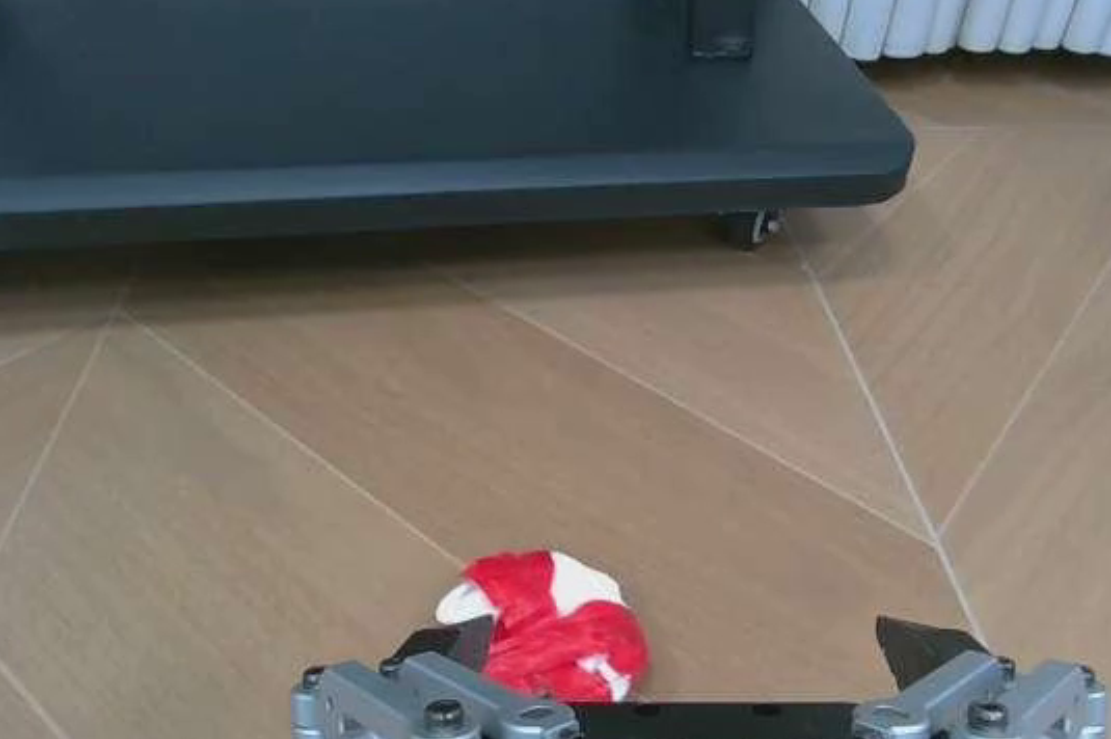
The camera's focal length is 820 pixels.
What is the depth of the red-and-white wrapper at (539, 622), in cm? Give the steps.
Physical size ≈ 7.5 cm
Opposite edges: (461, 583), (643, 674)
Apparent size = √((643 - 461)² + (674 - 583)²) = 203 px
Distance = focal length × physical size / apparent size = 820 × 7.5 / 203 = 30.3 cm
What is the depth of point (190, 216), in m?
0.390
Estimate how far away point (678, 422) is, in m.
0.411
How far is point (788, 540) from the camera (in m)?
0.365
